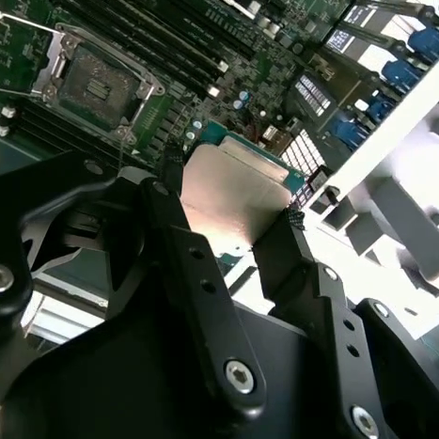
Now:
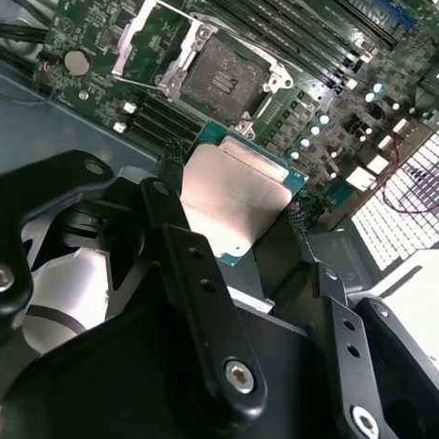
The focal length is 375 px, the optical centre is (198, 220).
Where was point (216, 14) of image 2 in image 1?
[81, 25]
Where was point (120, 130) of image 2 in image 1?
[2, 133]
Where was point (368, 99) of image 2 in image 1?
[235, 106]
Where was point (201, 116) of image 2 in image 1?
[82, 121]
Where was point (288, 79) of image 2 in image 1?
[159, 86]
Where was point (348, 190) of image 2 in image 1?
hidden
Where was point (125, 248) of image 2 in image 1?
on the gripper
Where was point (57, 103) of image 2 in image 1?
out of view
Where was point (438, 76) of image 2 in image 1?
[296, 86]
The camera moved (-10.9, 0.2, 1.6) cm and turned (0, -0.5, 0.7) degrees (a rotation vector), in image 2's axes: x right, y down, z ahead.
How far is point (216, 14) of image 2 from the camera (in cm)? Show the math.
Same point in image 1: (81, 25)
Lens distortion: small
Corrected for the turn = (81, 25) rotated by (0, 0.5, -0.7) degrees = (82, 27)
Parallax in x = 82 - 216 = -134 px
Pixels from centre = 82 - 198 = -116 px
Depth = (focal length * move right - pixels from centre * move ahead) / parallax = (375 * (-10.9) - (-116) * 1.6) / (-134) = (-4087.5 - (-185.6)) / (-134) = -3901.9 / (-134) = 29.1 cm
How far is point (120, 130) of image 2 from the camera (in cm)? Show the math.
Same point in image 1: (2, 133)
Lens distortion: small
Corrected for the turn = (2, 133) rotated by (0, 0.5, -0.7) degrees = (5, 136)
Parallax in x = 5 - 120 = -115 px
Pixels from centre = 5 - 198 = -193 px
Depth = (focal length * move right - pixels from centre * move ahead) / parallax = (375 * (-10.9) - (-193) * 1.6) / (-115) = (-4087.5 - (-308.8)) / (-115) = -3778.7 / (-115) = 32.9 cm
